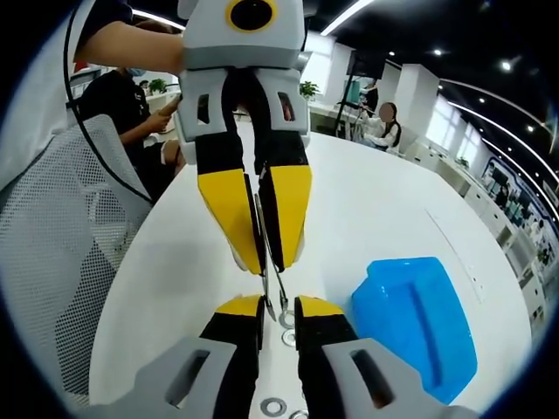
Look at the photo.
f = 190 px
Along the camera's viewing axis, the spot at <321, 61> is 2.997m out.
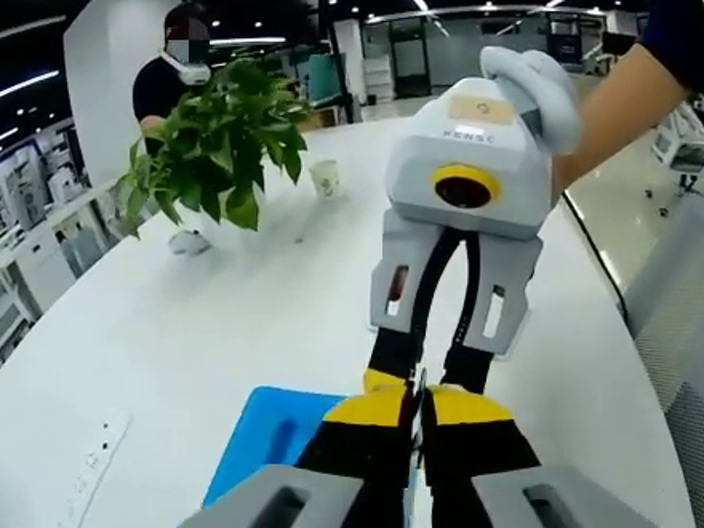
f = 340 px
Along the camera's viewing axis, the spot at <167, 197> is 0.536m out.
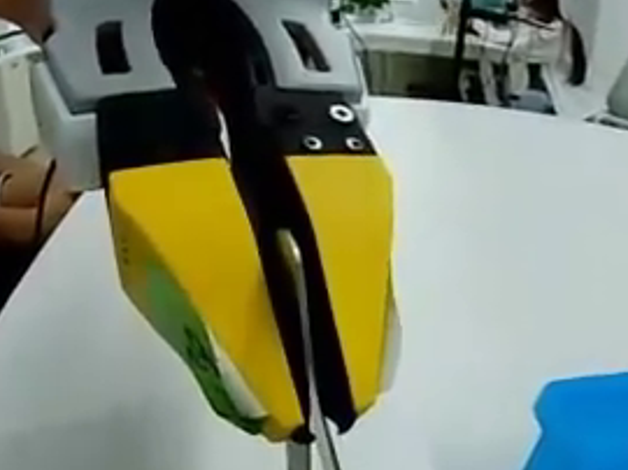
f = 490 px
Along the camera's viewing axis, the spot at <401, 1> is 3.888m out.
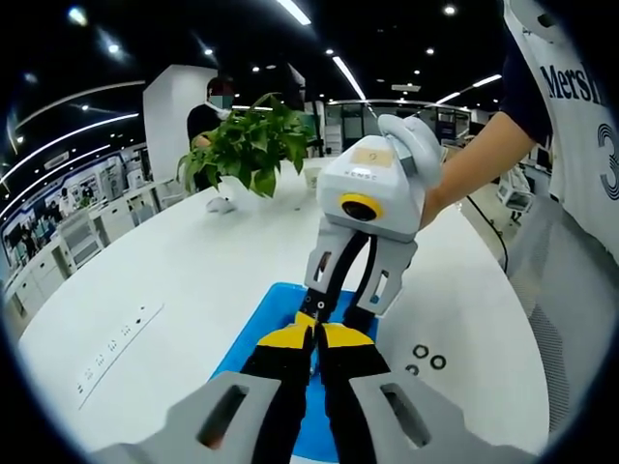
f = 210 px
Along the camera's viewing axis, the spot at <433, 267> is 0.298m out.
